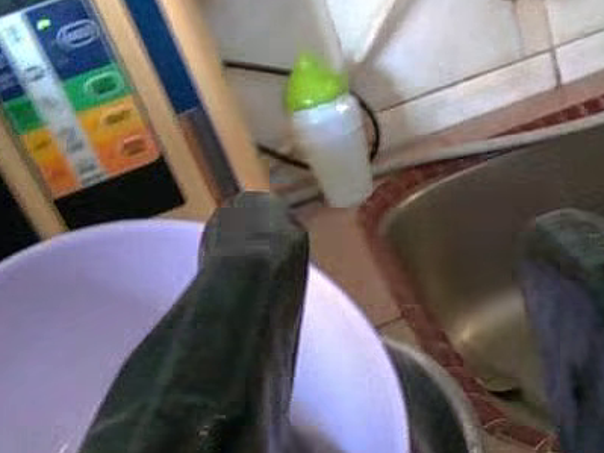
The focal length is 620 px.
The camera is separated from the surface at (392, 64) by 51.9 cm.
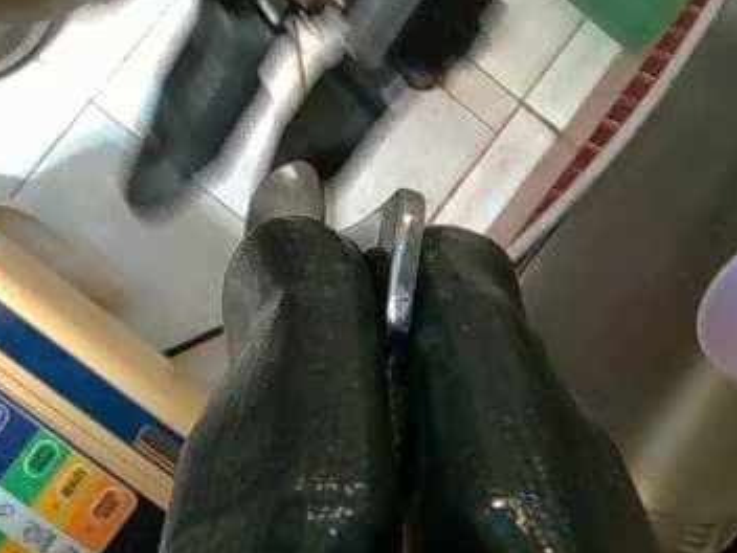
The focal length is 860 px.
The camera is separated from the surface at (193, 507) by 6.2 cm.
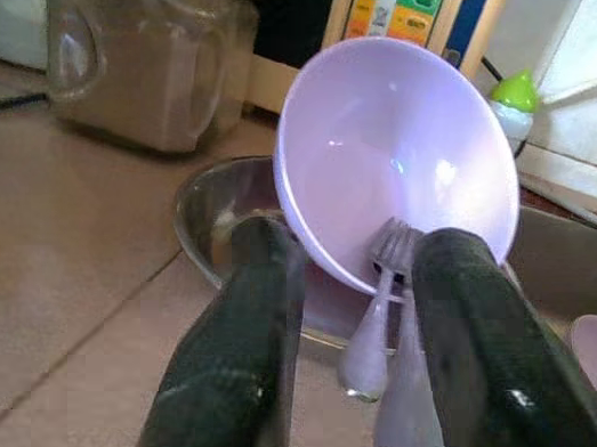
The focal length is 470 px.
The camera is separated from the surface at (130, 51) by 29.2 cm.
